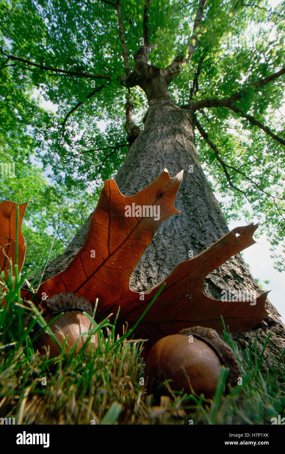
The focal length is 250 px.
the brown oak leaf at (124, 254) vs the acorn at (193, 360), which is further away the brown oak leaf
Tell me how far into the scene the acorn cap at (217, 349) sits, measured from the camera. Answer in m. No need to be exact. 0.07m
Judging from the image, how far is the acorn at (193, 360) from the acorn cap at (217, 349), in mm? 11mm
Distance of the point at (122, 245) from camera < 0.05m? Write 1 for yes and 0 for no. 0
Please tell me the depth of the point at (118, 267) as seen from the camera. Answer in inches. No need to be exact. 4in
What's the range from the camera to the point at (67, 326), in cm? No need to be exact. 7cm
